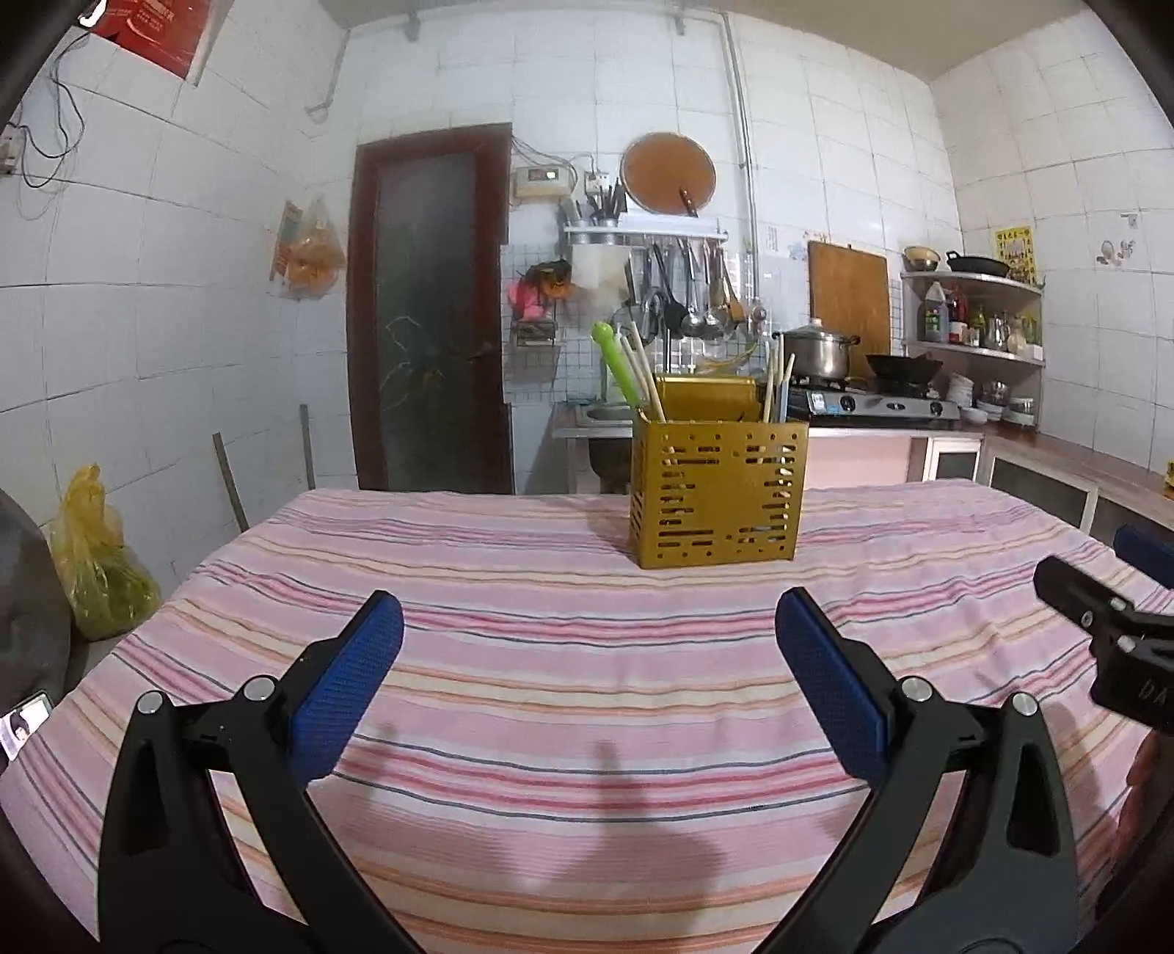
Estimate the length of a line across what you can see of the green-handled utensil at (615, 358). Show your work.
Physical size ≈ 8.3 cm
Edges: (596, 321), (641, 405)
Size in the image = √((641 − 596)² + (405 − 321)²) = 95 px
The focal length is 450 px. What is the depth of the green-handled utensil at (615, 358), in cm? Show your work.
Distance from the camera = focal length × physical size / size in the image = 450 × 8.3 / 95 = 39.3 cm
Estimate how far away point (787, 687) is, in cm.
22.7
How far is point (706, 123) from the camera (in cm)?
140.8
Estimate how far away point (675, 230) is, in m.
1.475
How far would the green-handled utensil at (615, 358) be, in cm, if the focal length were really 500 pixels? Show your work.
Distance from the camera = focal length × physical size / size in the image = 500 × 8.3 / 95 = 43.7 cm
